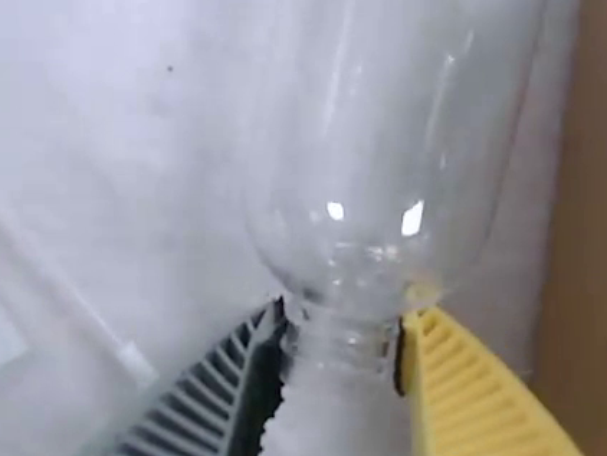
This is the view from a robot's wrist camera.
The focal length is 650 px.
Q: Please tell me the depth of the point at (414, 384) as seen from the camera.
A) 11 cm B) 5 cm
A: A)
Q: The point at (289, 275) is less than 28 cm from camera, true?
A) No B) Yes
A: B)
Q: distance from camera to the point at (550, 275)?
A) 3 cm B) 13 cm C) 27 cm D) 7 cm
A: B)
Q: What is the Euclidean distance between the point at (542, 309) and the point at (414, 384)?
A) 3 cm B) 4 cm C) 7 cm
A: B)
